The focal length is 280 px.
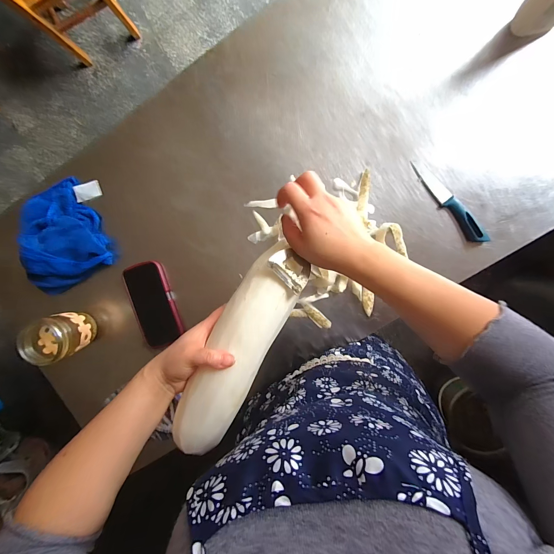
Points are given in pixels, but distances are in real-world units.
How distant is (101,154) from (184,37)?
1.165 metres

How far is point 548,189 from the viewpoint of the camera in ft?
1.575

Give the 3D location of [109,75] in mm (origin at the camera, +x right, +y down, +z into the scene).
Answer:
(-830, -998, 1372)

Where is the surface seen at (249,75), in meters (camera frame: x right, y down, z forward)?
(-0.050, -0.369, 0.506)

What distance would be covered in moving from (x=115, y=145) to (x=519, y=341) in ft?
2.277

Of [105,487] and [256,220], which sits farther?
[256,220]

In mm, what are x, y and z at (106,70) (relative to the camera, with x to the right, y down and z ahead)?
(-844, -1026, 1372)

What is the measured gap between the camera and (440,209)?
19.61 inches

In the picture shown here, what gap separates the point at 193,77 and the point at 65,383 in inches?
26.15

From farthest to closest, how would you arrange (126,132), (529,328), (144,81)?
(144,81) → (126,132) → (529,328)

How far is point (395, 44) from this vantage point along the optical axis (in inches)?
18.83

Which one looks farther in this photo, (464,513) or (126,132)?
(126,132)

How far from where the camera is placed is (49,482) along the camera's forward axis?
27.5 cm

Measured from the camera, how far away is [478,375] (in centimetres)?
26.8

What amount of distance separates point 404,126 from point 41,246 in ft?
2.311

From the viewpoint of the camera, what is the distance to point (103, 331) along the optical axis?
1.949 feet

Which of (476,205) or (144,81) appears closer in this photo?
(476,205)

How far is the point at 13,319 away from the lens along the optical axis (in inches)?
23.00

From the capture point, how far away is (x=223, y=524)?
17.7 centimetres

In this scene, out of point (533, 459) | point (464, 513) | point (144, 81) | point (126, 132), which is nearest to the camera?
point (464, 513)

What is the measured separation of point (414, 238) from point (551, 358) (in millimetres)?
304

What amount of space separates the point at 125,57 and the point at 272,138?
54.94 inches

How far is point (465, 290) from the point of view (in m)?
0.278
